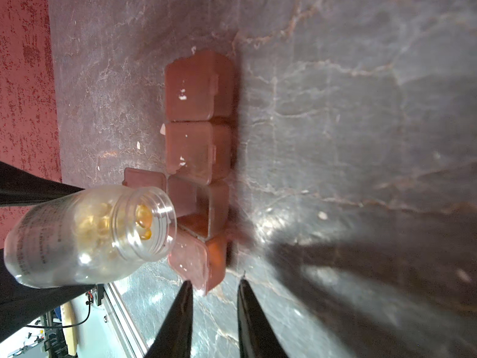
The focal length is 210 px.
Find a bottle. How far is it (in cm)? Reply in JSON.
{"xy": [87, 236], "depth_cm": 10.0}
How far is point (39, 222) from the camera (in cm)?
10.9
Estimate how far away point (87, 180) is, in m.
0.36
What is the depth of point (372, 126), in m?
0.07
